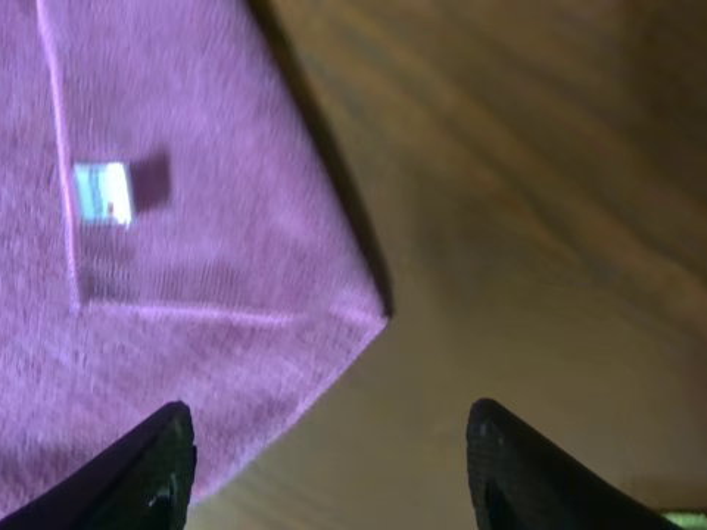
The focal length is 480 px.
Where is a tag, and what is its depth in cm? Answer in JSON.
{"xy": [103, 183], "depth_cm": 19.0}
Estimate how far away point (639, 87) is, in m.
0.18
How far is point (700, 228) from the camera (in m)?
0.19
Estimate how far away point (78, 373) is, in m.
0.20
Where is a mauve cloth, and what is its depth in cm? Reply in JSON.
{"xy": [31, 340], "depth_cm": 20.3}
